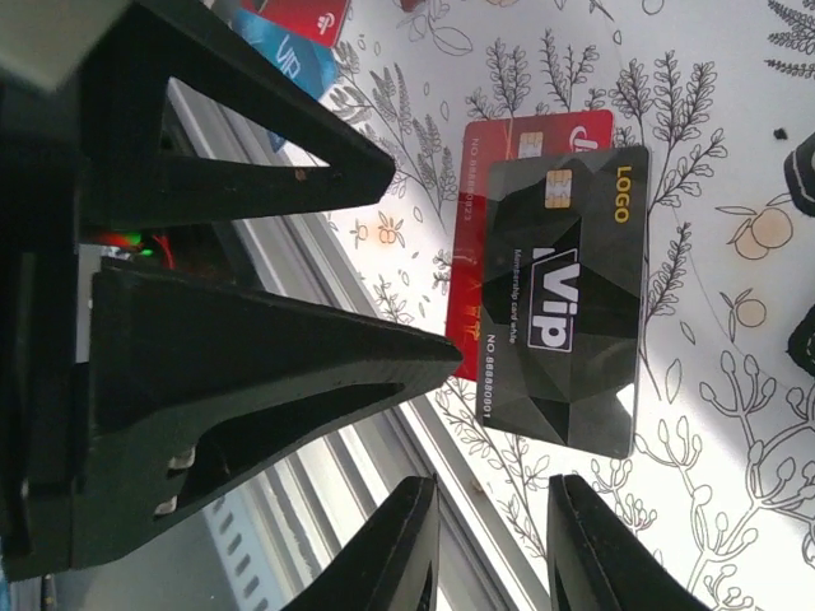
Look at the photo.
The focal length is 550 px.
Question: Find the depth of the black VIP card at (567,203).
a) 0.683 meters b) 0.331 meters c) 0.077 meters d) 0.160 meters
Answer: d

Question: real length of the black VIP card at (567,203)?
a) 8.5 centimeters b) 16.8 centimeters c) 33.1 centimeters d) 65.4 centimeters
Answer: a

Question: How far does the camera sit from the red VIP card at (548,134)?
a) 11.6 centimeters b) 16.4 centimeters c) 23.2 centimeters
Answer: b

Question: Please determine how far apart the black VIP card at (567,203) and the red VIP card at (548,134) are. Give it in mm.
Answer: 23 millimeters

